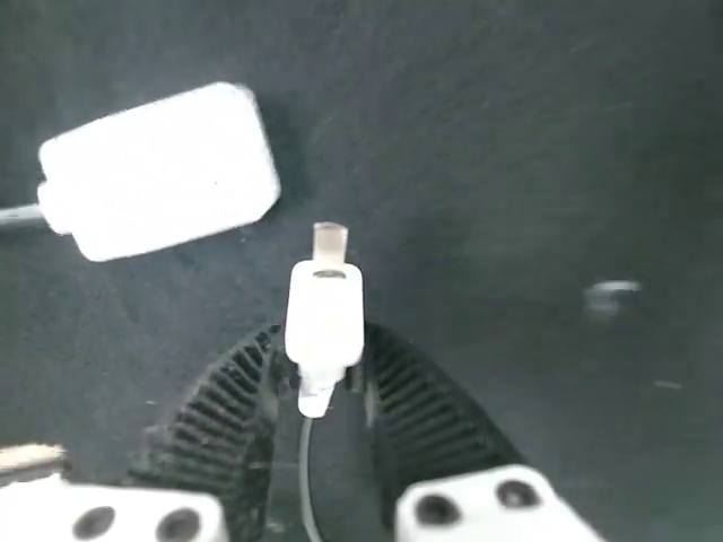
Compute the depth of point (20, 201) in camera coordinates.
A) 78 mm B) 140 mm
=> B
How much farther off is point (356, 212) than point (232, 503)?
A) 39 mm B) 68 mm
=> B
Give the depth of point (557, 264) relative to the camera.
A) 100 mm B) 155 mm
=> B
